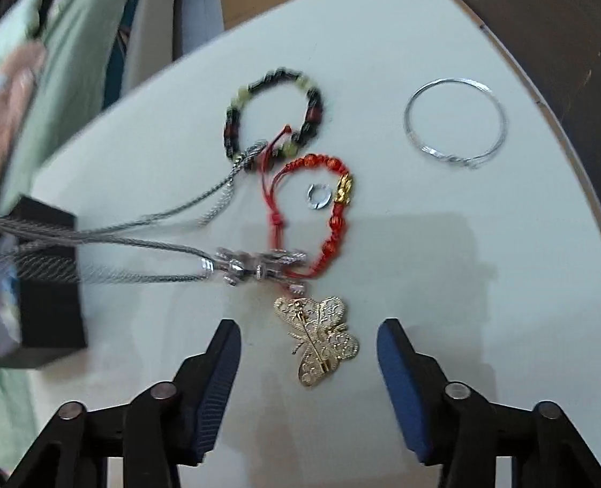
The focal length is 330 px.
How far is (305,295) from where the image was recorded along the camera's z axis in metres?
0.151

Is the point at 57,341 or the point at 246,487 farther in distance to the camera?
the point at 57,341

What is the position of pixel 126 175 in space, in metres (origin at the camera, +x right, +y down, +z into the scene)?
(-0.129, -0.051, 0.218)

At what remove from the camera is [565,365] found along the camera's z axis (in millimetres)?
99

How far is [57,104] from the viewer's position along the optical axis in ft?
1.205

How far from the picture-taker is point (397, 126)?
0.496ft

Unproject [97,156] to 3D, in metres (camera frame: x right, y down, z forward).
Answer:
(-0.177, -0.076, 0.242)

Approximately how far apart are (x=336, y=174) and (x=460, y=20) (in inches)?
5.02

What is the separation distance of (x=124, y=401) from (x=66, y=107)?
446 millimetres

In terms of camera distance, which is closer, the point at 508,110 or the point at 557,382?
the point at 557,382

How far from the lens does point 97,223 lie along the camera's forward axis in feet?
0.725

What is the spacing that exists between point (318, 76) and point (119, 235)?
168mm

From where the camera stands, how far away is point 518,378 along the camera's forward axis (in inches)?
4.22

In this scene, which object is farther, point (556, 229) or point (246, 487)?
point (246, 487)

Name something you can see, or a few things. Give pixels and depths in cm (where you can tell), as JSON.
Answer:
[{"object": "silver bangle", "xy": [456, 125]}, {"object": "small silver ring", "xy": [317, 197]}, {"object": "silver chain necklace", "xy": [124, 242]}, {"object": "white table", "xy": [488, 304], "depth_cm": 12.0}, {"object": "gold butterfly brooch", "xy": [319, 342], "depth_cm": 14.3}, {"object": "black-and-green bead bracelet", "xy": [271, 117]}]

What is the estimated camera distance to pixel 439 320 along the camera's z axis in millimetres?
127

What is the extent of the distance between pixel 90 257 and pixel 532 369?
11.10 inches

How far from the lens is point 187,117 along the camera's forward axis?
0.207m
